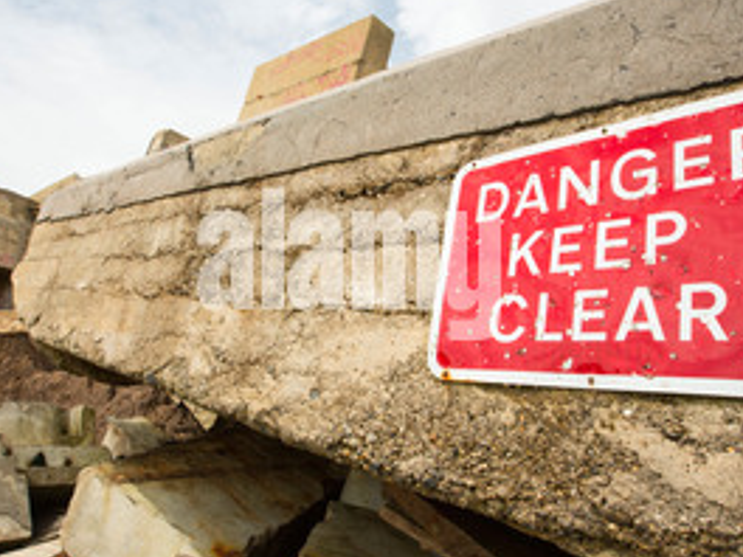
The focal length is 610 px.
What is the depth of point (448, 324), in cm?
98.7
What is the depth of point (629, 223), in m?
0.853
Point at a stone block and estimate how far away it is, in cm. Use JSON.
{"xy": [189, 519], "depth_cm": 136.3}
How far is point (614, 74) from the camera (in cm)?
93.1
